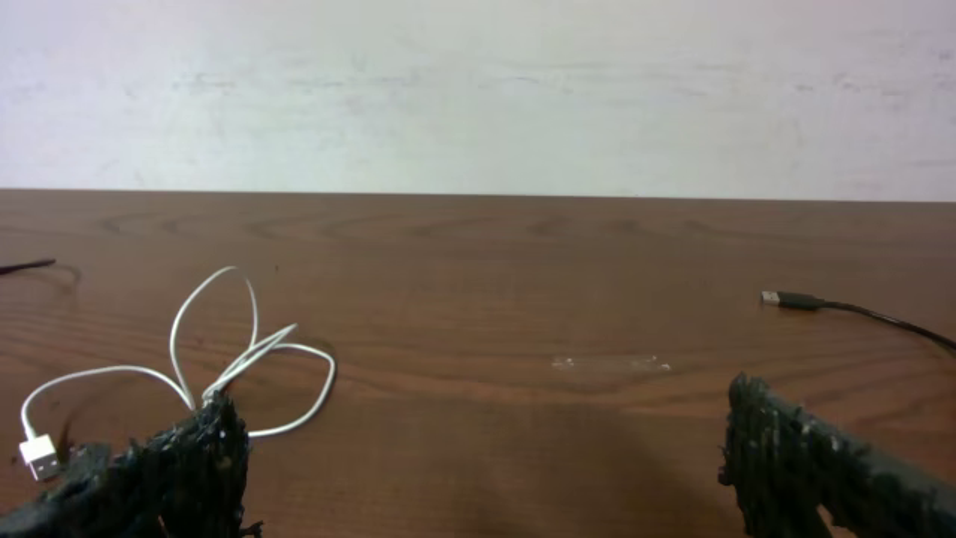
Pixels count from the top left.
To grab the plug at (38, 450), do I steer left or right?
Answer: left
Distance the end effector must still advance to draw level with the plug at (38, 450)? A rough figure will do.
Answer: ~0.14 m
